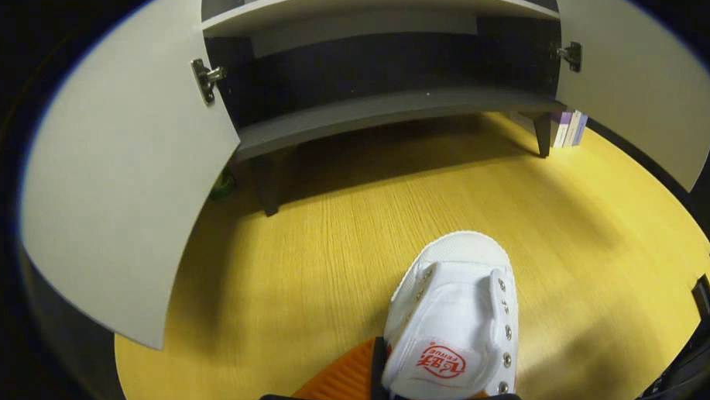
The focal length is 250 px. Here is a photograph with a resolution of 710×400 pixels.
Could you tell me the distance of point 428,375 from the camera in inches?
3.06

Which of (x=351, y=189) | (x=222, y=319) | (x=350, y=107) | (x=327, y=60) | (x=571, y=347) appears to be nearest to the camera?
(x=571, y=347)

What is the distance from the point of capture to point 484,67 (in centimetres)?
41.3

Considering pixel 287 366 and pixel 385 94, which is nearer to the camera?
pixel 287 366

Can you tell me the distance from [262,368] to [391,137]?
0.444 meters

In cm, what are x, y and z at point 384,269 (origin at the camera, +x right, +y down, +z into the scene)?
(2.9, 7.9, 23.9)

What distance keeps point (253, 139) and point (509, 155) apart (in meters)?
0.387

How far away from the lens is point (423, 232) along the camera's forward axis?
10.53 inches

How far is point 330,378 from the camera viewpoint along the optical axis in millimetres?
84

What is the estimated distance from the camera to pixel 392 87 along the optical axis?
13.01 inches

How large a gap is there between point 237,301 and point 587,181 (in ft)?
1.816

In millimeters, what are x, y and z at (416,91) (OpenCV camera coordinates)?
(78, -170, 303)

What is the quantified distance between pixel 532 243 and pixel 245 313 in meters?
0.335

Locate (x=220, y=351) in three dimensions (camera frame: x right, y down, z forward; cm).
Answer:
(-15.3, 17.5, 18.8)

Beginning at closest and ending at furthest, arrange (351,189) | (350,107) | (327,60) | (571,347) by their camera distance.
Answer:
(571,347) < (350,107) < (351,189) < (327,60)

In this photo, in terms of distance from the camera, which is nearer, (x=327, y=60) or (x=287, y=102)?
(x=287, y=102)

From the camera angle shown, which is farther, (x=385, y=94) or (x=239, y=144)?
(x=385, y=94)

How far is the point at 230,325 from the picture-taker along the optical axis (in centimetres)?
21.1

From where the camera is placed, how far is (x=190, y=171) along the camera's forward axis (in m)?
0.162

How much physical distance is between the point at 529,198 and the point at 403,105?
8.59 inches

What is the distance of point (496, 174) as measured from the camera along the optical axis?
32.3cm

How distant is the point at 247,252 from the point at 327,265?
114 mm

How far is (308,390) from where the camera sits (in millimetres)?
74
